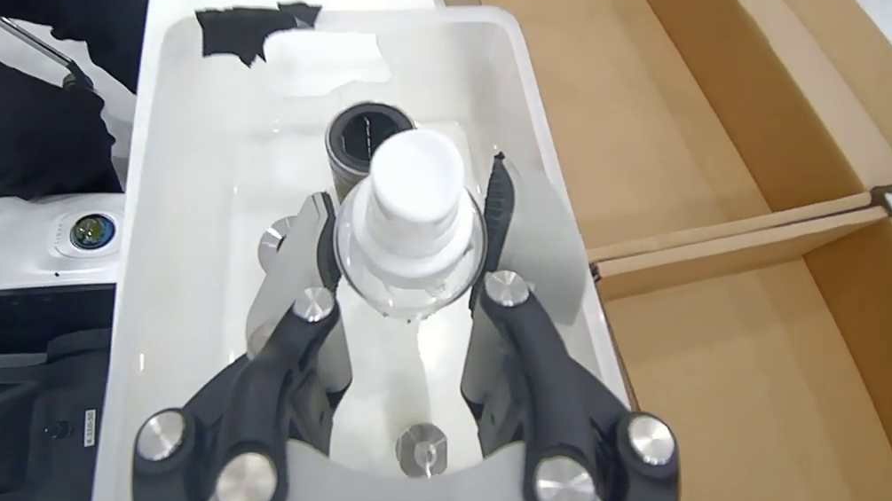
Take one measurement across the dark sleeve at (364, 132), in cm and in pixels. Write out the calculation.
Real size ≈ 4.9 cm
Edge pixels: (331, 167), (390, 106)
Size in the image = √((390 - 331)² + (167 - 106)²) = 85 px
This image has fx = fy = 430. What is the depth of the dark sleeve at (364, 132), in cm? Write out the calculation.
Distance from the camera = focal length × real size / size in the image = 430 × 4.9 / 85 = 24.8 cm
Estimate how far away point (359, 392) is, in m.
0.240
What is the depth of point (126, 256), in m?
0.176
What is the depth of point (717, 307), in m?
0.274
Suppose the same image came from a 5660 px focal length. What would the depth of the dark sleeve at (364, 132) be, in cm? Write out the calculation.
Distance from the camera = focal length × real size / size in the image = 5660 × 4.9 / 85 = 326.3 cm
